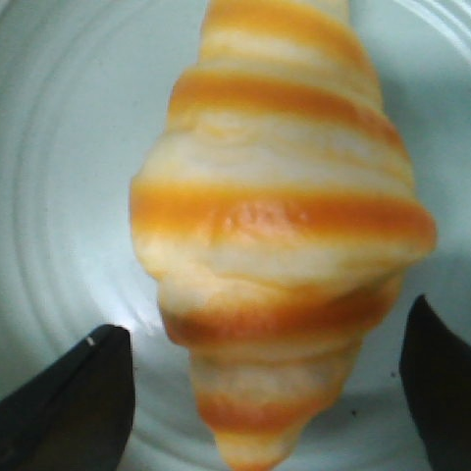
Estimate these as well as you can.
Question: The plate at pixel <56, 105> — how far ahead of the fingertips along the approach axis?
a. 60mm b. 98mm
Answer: a

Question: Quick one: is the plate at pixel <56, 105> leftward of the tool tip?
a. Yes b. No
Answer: a

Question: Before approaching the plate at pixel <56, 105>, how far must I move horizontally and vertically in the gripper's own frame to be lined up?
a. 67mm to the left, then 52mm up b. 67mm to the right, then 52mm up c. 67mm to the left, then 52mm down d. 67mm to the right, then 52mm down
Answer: a

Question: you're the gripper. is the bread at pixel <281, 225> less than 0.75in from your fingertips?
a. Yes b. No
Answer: b

